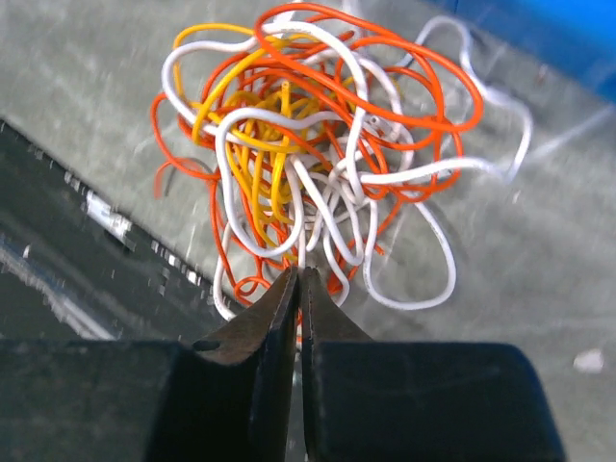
Query: Quick one: depth of the spot at pixel x=86, y=213 (millimetres)? Digits only.
Result: 197
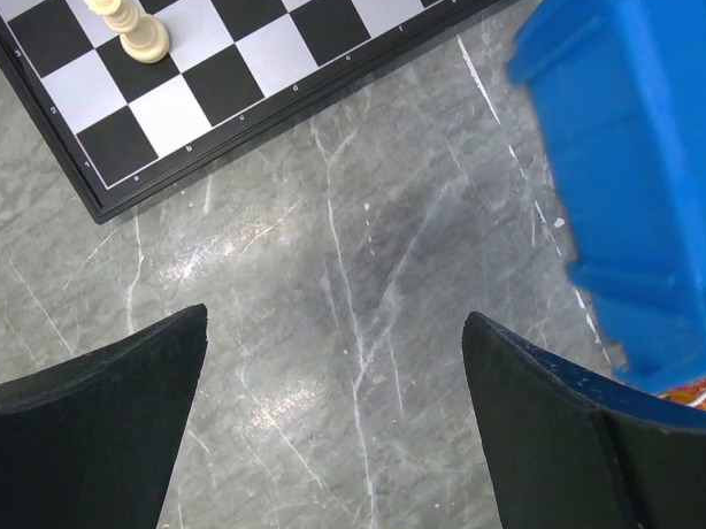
Query: Quick one: depth of the spot at pixel x=631, y=487 (millimetres)? Digits only.
Result: 60
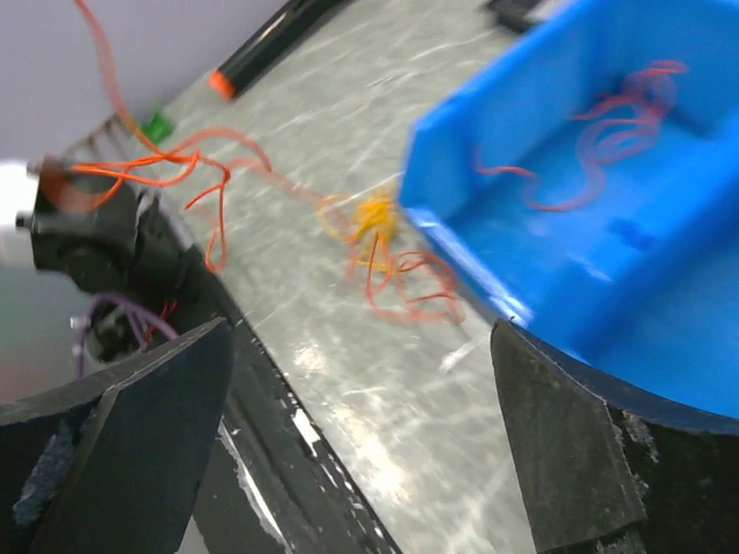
Query: Quick one: depth of the spot at pixel x=119, y=118 (millimetres)? Digits only.
Result: 607
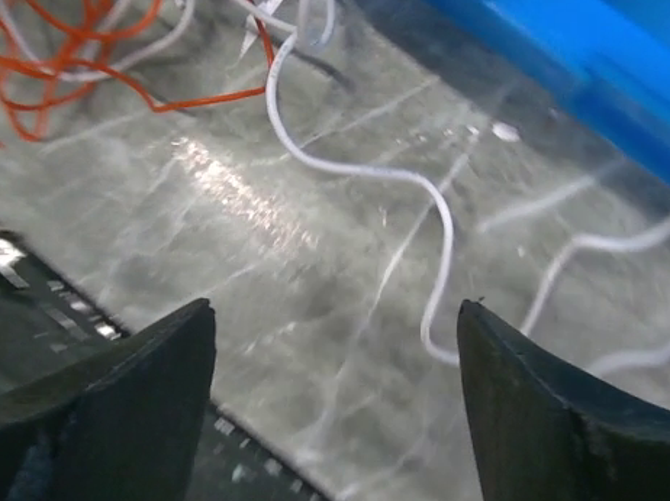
Query: Quick one: depth of the spot at pixel x=235, y=74 (millimetres)? Digits only.
Result: 190
